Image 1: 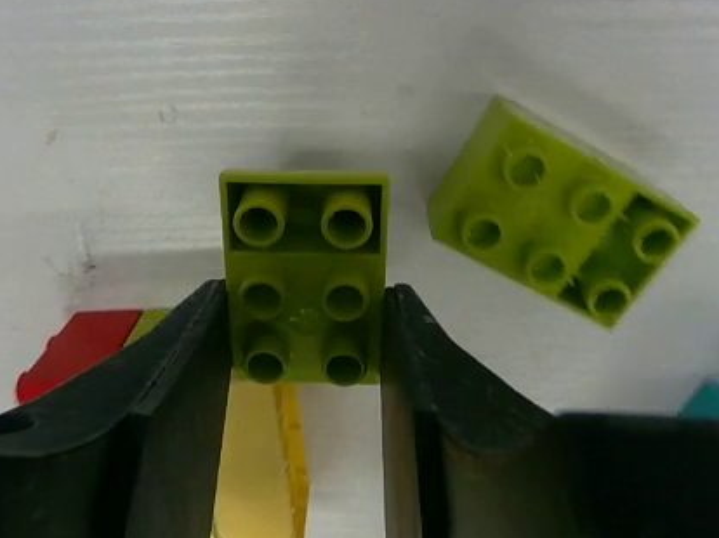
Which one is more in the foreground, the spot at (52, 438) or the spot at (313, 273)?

spot at (52, 438)

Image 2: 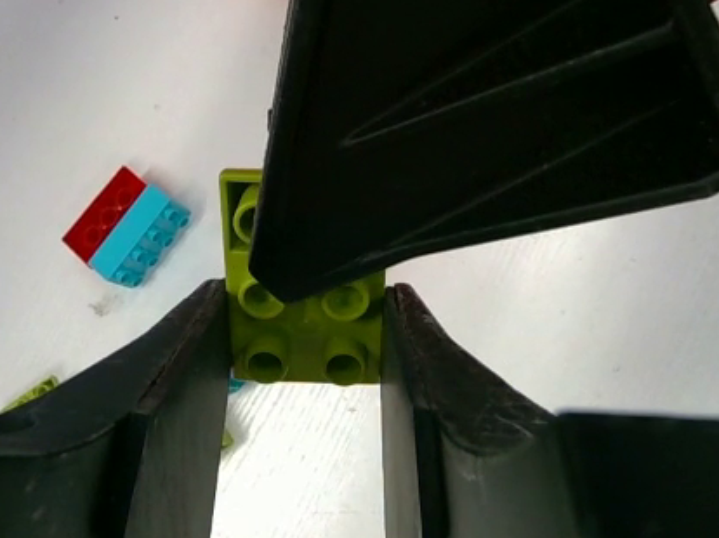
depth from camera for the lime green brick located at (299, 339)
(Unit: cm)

13.6

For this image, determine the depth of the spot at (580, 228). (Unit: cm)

39.1

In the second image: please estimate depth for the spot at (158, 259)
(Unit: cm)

43.6

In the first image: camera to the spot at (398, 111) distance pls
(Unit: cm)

15.5

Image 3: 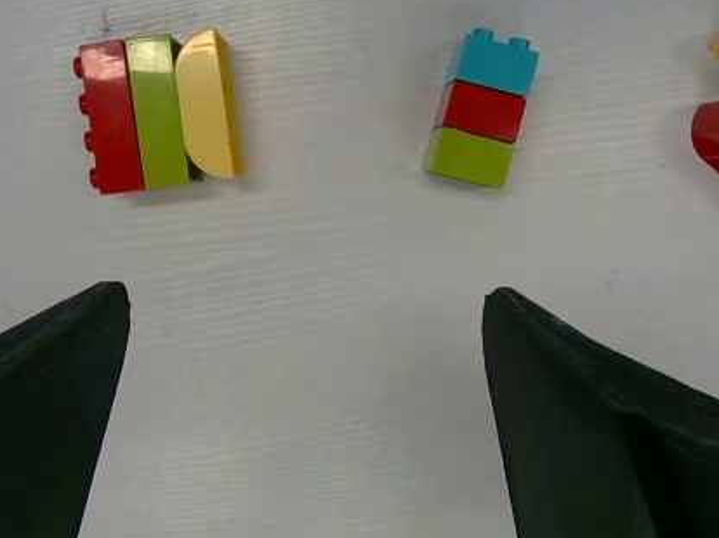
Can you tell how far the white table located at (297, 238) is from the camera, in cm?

31.6

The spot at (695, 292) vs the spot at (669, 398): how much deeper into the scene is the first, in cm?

23.8

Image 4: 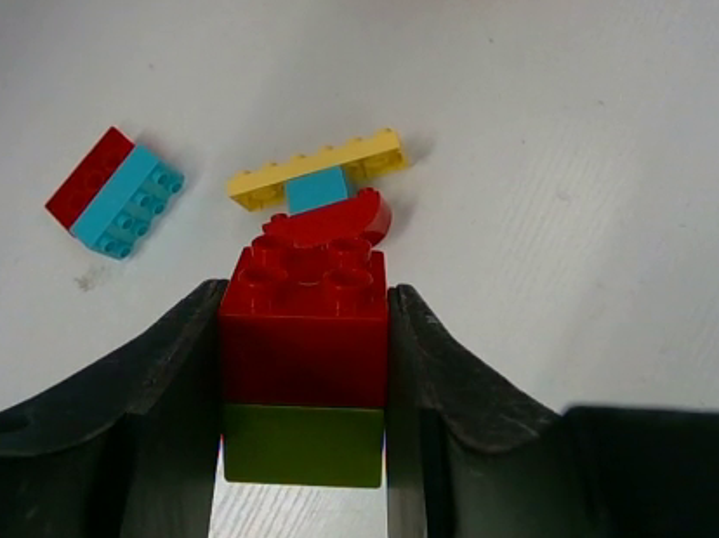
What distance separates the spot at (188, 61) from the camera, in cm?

41.6

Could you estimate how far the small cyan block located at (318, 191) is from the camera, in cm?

34.3

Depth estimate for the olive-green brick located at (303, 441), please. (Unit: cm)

13.4

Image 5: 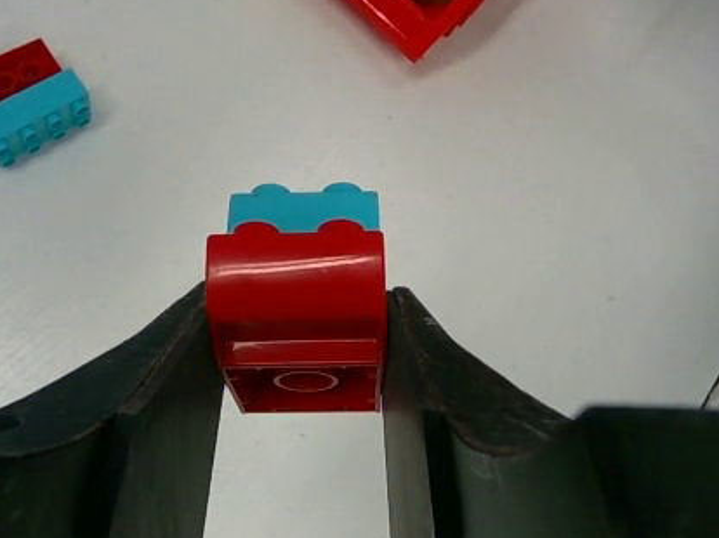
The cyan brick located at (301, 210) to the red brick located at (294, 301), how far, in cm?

2.3

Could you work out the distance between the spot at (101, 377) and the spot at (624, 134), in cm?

49.9

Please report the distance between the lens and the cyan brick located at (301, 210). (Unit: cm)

13.6

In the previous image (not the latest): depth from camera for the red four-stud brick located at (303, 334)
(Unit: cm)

12.3

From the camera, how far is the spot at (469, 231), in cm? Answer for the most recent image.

45.5

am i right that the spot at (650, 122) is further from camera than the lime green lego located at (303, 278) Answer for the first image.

Yes.

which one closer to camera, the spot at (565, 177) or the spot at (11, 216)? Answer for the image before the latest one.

spot at (565, 177)

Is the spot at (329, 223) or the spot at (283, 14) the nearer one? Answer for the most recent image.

spot at (329, 223)

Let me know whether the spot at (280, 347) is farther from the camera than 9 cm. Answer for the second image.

Yes.

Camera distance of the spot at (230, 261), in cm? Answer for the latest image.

12.0

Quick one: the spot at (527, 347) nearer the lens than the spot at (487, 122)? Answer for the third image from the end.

Yes.

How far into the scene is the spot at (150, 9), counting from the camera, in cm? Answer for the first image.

14.6

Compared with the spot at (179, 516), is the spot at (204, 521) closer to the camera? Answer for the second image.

No.

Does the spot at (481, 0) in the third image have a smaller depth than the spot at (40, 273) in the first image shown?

No.

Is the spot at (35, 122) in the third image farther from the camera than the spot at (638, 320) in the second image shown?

No.

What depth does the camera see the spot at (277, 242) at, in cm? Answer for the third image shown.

31.6

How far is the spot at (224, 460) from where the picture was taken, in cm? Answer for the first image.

16.2

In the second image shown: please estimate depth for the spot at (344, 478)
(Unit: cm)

39.1

